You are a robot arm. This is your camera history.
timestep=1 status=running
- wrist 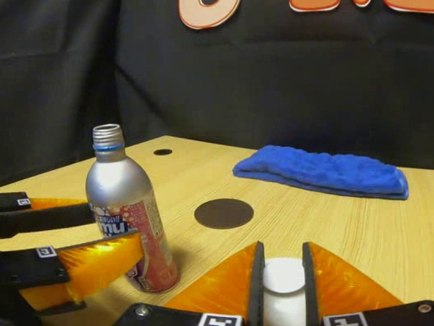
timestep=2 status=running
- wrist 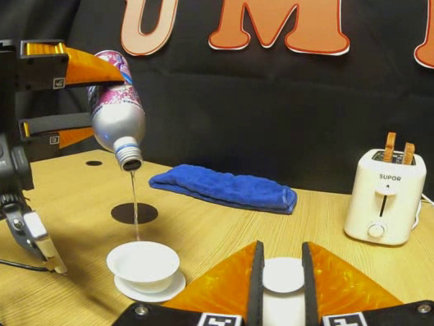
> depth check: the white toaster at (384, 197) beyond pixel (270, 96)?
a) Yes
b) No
b
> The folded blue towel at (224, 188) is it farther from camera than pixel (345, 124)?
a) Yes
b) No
a
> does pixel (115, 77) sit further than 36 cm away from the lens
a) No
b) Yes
a
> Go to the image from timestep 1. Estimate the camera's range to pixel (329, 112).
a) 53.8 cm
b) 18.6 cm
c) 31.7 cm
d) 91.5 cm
a
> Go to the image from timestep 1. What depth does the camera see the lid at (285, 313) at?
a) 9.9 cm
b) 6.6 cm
a
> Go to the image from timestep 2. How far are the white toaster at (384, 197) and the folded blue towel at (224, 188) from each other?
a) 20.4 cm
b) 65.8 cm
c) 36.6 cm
c
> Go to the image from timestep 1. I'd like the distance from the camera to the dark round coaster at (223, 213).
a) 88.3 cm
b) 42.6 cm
b
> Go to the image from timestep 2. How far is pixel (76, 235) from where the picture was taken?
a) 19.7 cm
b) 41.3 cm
b
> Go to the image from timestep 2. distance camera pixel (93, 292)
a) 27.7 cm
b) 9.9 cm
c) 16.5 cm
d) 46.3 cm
a
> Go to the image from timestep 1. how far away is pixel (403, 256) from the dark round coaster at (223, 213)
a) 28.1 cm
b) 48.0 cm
a
